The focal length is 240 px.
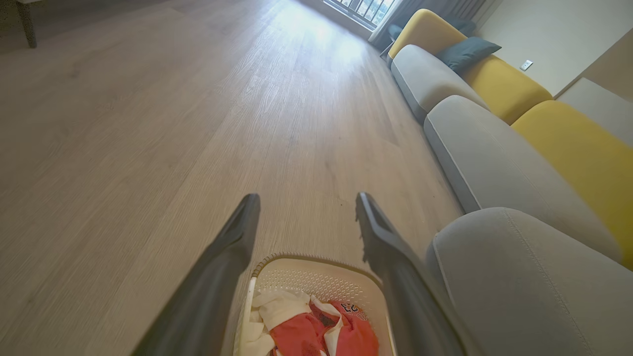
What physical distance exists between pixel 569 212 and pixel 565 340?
0.69 meters

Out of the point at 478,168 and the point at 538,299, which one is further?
the point at 478,168

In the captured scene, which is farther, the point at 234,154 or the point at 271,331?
the point at 234,154

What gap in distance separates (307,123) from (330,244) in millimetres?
613

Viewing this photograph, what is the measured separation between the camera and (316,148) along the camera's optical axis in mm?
1023

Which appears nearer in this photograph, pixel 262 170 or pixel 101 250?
pixel 101 250

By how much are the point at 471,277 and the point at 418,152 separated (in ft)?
3.28

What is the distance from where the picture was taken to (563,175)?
51.17 inches

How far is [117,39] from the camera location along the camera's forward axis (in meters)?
0.92

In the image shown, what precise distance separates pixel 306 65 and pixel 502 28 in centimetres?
252.6

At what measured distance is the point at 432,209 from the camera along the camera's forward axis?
3.601 feet

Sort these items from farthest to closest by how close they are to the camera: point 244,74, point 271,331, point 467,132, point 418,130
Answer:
point 418,130 > point 467,132 > point 244,74 > point 271,331

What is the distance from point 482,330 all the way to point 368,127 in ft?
3.52

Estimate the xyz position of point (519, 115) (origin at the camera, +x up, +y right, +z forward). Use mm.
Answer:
(416, 1535, 1742)

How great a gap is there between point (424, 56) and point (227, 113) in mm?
2025

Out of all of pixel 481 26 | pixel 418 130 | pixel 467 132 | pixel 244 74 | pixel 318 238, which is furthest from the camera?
pixel 481 26

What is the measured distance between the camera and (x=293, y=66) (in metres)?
1.51

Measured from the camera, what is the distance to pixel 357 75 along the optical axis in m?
2.01

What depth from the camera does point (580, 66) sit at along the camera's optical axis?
1739 millimetres

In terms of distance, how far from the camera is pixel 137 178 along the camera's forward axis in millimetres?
589

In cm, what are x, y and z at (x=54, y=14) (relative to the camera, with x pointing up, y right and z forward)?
(59.4, -98.0, 84.6)

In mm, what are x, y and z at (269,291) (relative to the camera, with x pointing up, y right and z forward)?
(-256, -93, 508)

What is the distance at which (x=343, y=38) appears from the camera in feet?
8.99
